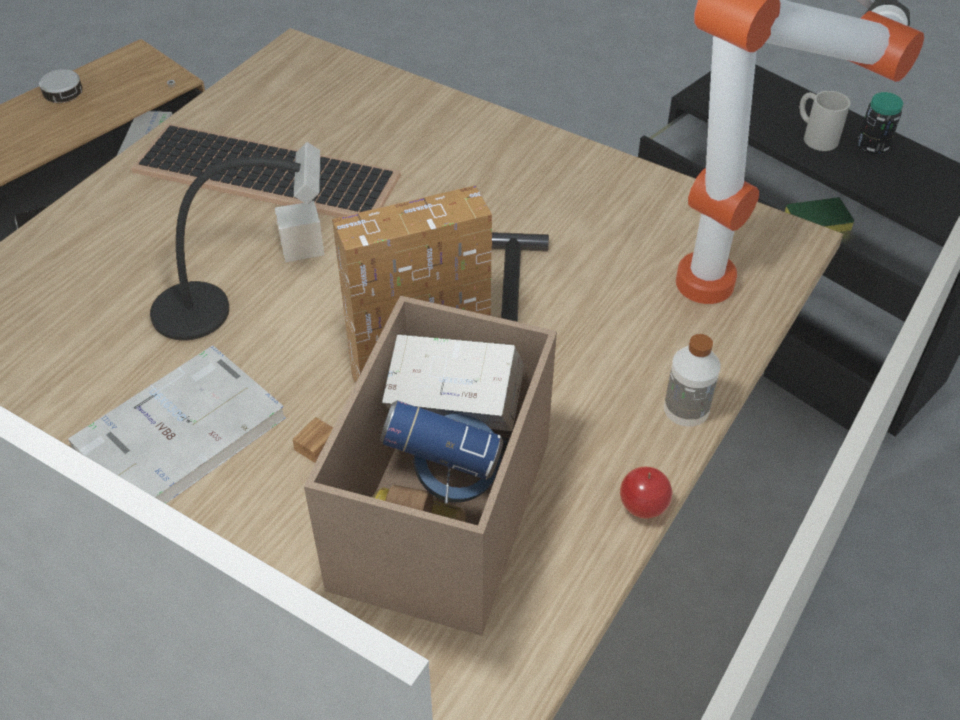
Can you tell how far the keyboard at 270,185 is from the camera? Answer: The depth is 1.83 metres.
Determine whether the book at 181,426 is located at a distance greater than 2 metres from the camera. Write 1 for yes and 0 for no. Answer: 0
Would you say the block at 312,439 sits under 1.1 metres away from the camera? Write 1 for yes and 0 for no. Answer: 0
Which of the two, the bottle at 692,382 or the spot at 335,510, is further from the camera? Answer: Farther: the bottle at 692,382
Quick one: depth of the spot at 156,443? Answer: Around 1.46 metres.
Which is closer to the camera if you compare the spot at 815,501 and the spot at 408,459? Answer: The spot at 815,501, it seems.
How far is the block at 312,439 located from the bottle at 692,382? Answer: Around 0.50 metres.
